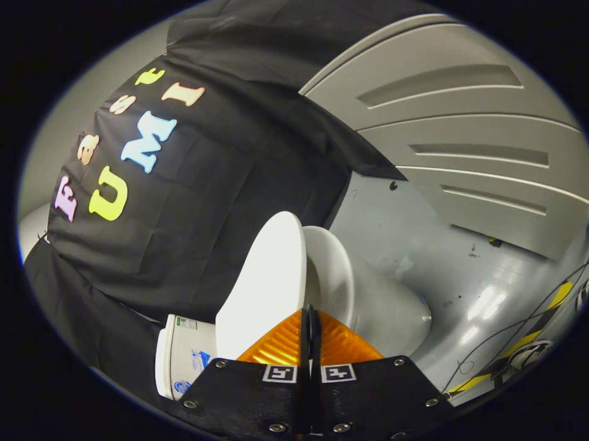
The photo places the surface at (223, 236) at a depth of 1.037 m.
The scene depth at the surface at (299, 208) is 1.127 m.
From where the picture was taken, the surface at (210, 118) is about 0.922 m away.
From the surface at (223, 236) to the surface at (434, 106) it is 1.069 m.
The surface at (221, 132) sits 0.956 m from the camera.
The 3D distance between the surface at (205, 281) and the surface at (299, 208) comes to 0.725 m.
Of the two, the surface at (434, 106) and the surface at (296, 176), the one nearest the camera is the surface at (434, 106).
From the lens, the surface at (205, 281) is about 1.026 m away.
